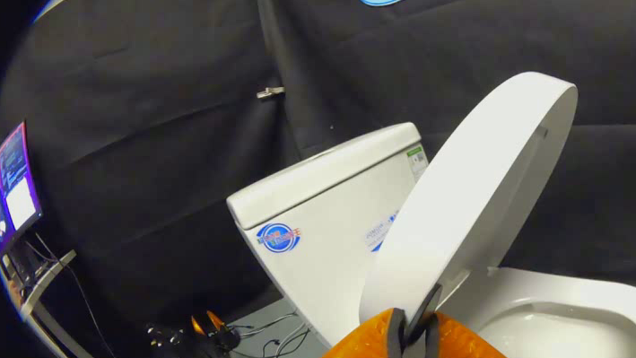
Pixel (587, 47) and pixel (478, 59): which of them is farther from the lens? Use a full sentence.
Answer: Looking at pixel (587, 47) and pixel (478, 59), the one further back is pixel (478, 59).
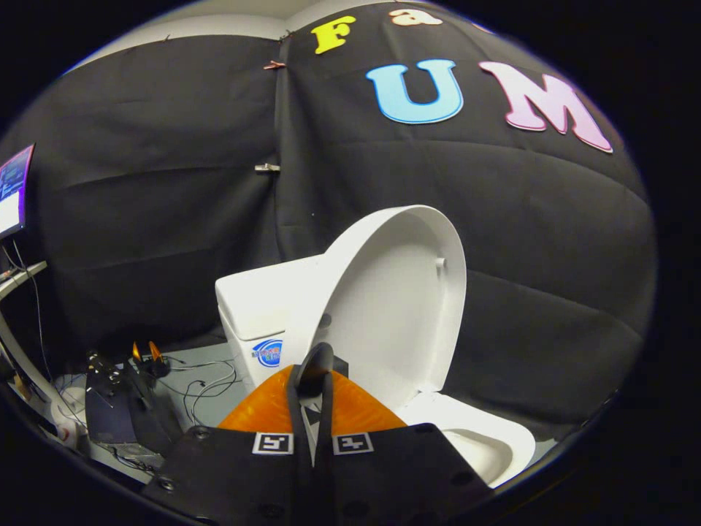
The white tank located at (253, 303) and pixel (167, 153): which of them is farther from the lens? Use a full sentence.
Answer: Looking at the white tank located at (253, 303) and pixel (167, 153), the one further back is pixel (167, 153).
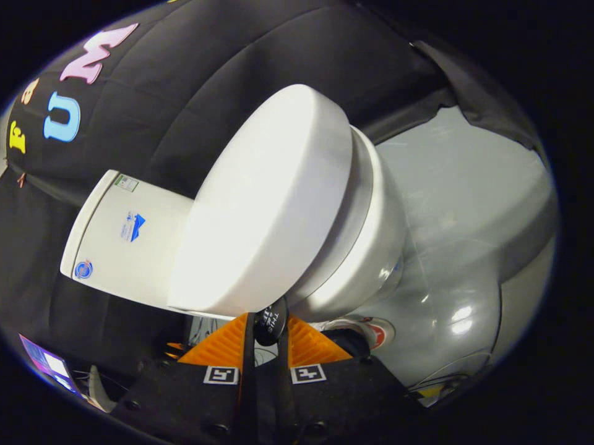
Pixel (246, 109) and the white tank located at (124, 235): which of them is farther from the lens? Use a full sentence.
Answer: Looking at pixel (246, 109) and the white tank located at (124, 235), the one further back is pixel (246, 109).
